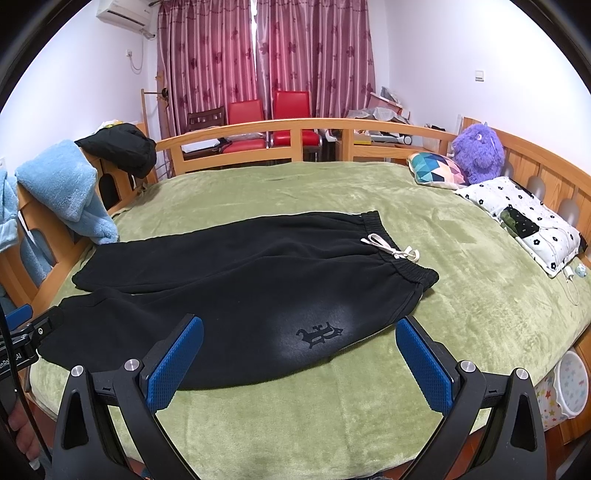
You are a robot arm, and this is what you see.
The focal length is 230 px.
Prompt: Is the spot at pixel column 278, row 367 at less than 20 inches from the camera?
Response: Yes.

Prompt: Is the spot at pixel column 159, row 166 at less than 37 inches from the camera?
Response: No.

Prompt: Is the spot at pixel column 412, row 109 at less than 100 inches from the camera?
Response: Yes.

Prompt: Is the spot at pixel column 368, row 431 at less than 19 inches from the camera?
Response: Yes.

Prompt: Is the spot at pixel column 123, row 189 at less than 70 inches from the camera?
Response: Yes.

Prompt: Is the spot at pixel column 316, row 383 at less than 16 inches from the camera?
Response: Yes.

